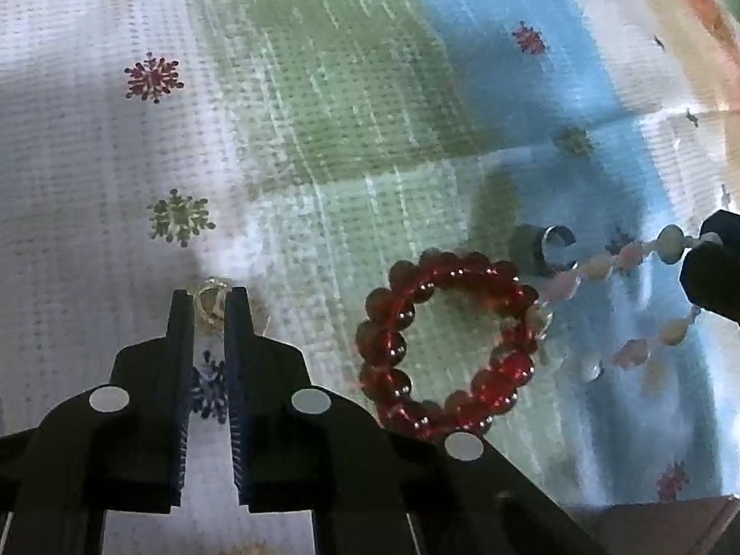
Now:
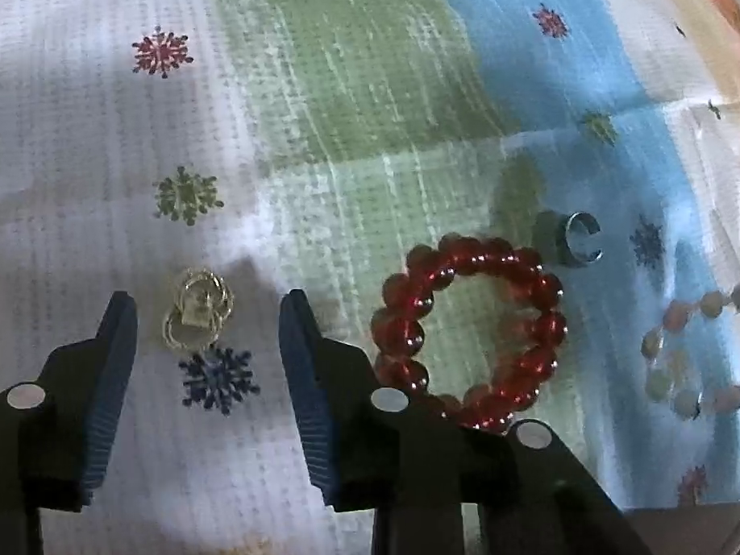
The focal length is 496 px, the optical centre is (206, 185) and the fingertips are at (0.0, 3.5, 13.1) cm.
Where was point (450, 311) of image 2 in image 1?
[430, 322]
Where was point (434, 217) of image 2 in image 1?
[414, 234]
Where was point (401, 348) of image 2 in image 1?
[385, 358]
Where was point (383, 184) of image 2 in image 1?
[366, 203]
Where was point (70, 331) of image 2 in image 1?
[72, 348]
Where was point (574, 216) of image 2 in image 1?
[550, 229]
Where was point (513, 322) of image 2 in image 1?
[491, 331]
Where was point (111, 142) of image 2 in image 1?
[106, 167]
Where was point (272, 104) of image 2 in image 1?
[259, 128]
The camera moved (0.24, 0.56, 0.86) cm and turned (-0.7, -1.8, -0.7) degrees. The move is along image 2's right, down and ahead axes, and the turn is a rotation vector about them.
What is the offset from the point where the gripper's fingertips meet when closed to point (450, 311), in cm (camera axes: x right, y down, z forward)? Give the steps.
In image 1: (430, 322)
Lens distortion: too large to triangulate
Estimated depth ~ 14.4 cm
Right of the camera ~ 7.9 cm
Down from the camera ~ 4.1 cm
From the fingertips = (right, down, depth) - fingertips = (7.9, 4.1, 14.4) - (0.0, 3.5, 13.1) = (7.9, 0.6, 1.3) cm
Is that point where the fingertips would close? no
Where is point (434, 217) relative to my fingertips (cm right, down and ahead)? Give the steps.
In image 1: (414, 234)
Lens distortion: too large to triangulate
Estimated depth ~ 15.7 cm
Right of the camera ~ 7.8 cm
Down from the camera ~ 1.1 cm
From the fingertips = (right, down, depth) - fingertips = (7.8, 1.1, 15.7) - (0.0, 3.5, 13.1) = (7.8, -2.4, 2.6) cm
Is that point where the fingertips would close? no
